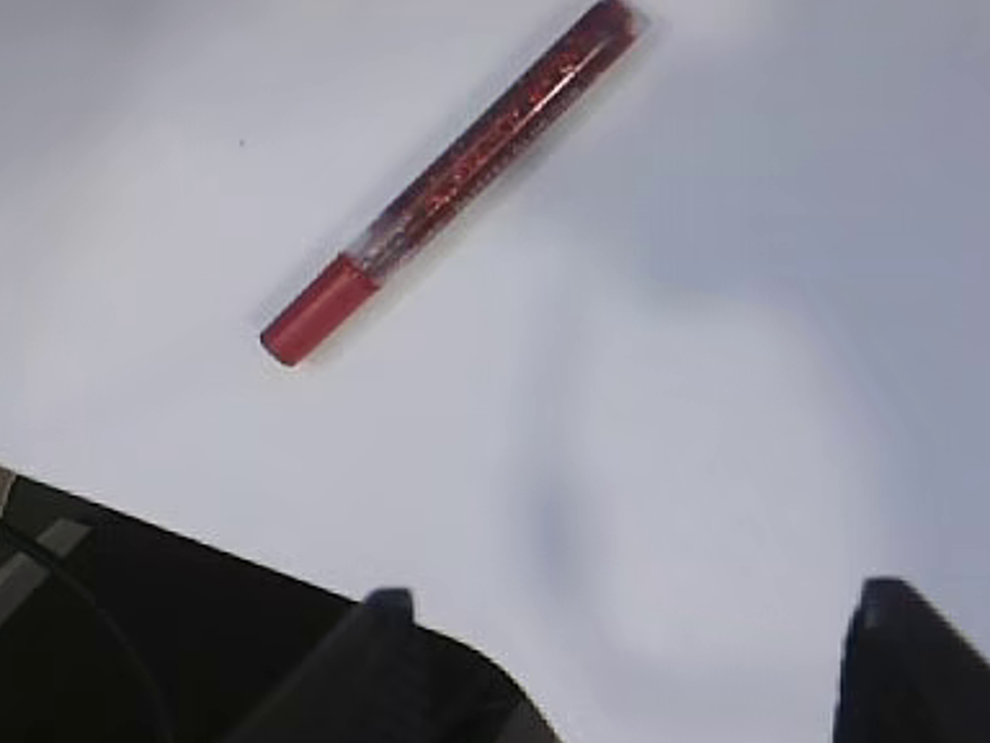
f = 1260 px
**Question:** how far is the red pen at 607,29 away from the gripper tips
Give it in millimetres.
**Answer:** Close to 233 millimetres.

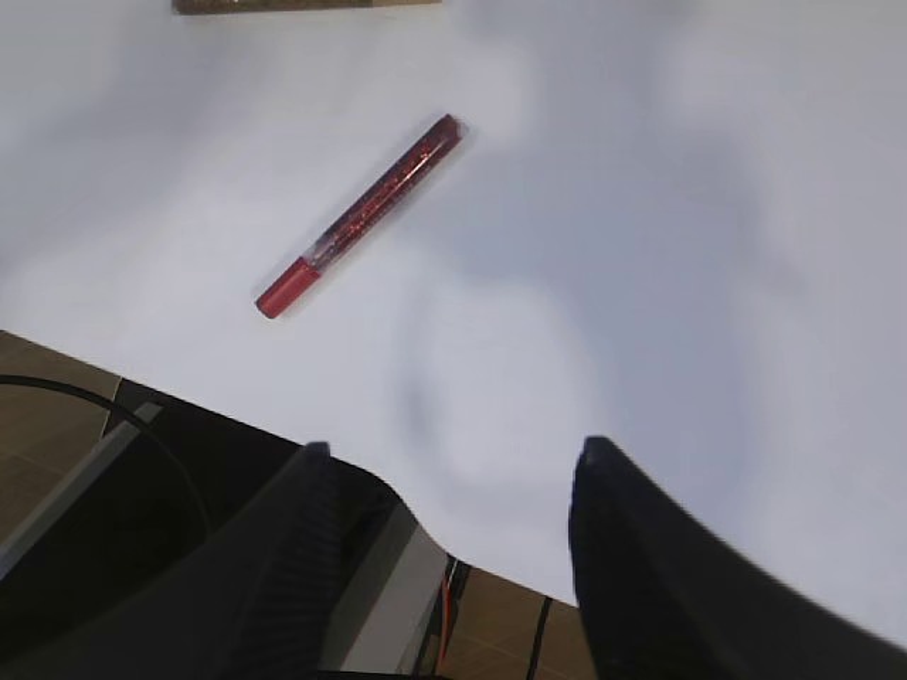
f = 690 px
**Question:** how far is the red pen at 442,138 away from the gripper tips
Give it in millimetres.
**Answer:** Close to 232 millimetres.

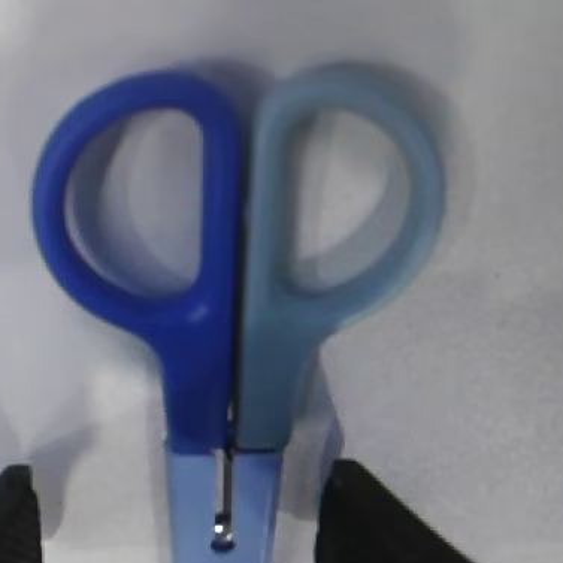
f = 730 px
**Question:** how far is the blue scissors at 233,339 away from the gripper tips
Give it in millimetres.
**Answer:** Close to 30 millimetres.

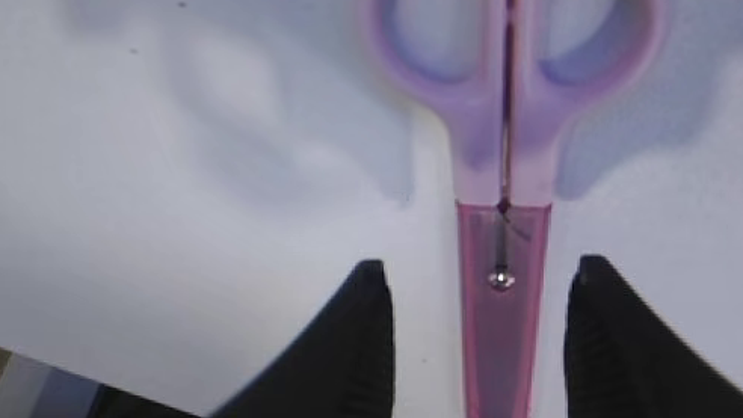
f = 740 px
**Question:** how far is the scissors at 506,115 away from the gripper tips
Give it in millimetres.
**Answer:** Close to 34 millimetres.

